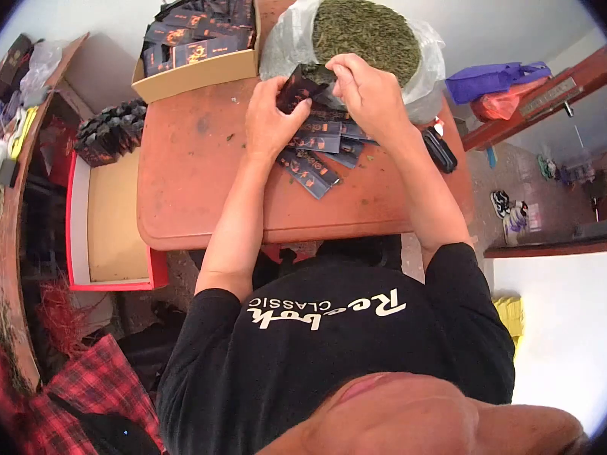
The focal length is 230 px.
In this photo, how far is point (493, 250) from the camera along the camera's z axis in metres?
1.414

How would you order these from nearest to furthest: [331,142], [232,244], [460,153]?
[232,244] < [331,142] < [460,153]

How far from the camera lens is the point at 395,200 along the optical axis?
43.9 centimetres

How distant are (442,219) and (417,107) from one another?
273 mm

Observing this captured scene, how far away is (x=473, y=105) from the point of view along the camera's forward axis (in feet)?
1.947

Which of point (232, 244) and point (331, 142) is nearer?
point (232, 244)

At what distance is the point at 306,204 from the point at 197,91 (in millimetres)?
349

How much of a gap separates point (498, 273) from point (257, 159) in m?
1.819

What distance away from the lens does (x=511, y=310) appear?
979 mm

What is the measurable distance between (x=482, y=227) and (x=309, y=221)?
171.0cm

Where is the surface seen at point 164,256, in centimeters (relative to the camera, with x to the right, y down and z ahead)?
(-34.8, 7.2, 50.7)

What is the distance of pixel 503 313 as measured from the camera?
3.275ft

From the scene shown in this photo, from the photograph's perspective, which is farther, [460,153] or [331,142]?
[460,153]

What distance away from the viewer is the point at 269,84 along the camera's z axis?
30.7 cm

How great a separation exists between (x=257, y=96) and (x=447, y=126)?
47.3cm

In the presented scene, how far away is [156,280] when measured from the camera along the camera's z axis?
0.457m

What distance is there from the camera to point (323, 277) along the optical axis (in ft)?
1.052

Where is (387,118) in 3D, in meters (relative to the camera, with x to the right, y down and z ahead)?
(0.095, -0.123, 0.232)

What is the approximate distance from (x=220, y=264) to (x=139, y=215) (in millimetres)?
227

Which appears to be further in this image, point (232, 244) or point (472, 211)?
point (472, 211)

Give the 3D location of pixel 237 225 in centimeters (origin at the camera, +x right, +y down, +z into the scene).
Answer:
(-9.9, -0.2, 34.5)

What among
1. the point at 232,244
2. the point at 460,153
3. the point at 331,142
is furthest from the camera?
the point at 460,153

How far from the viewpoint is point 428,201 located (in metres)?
0.283
